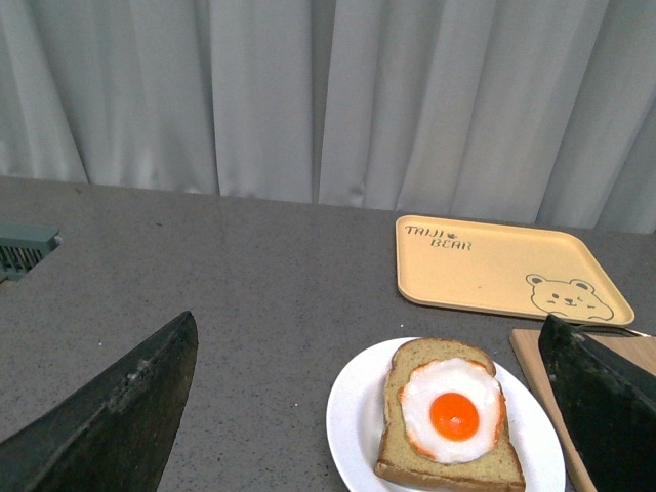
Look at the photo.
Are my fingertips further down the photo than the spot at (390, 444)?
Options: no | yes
no
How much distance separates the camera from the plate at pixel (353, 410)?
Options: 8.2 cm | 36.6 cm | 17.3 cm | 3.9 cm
36.6 cm
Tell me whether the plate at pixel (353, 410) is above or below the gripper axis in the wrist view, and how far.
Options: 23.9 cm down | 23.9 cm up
23.9 cm down
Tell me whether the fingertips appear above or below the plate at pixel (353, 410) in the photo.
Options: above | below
above
